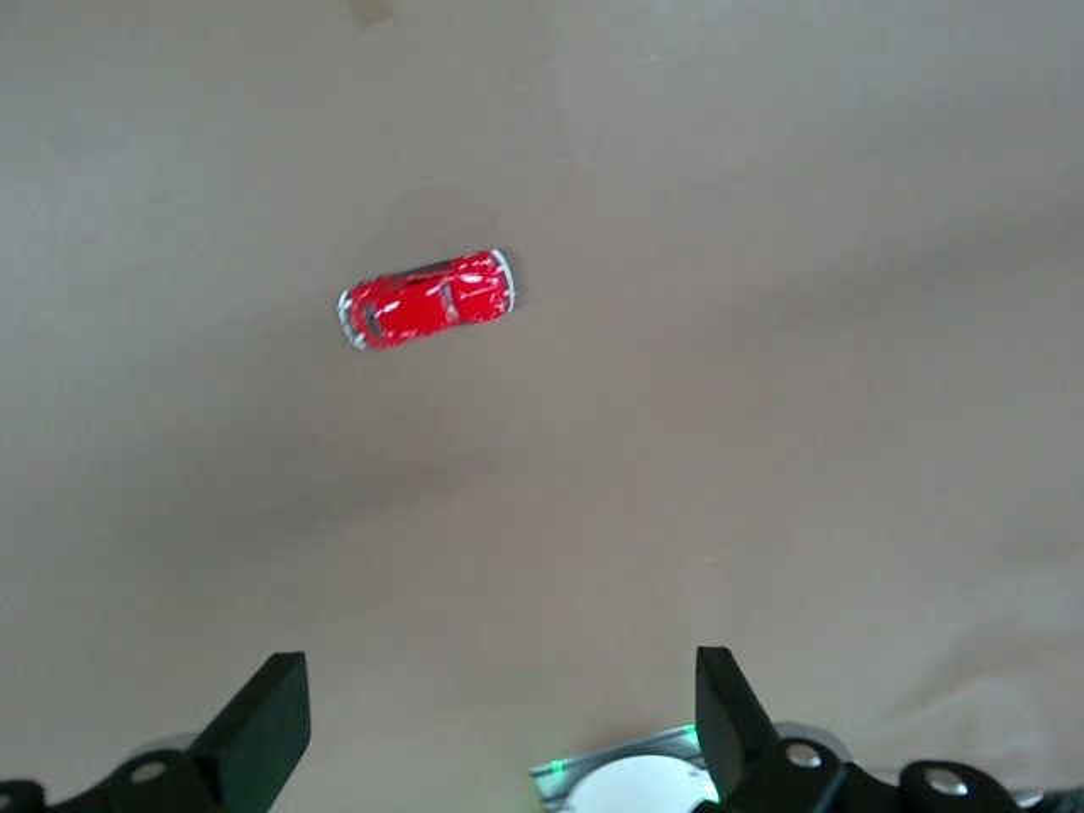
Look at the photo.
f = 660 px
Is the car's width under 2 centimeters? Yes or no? No.
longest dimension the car Roughly 12.1 centimeters.
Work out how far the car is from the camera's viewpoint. I'd say 43.0 centimeters.
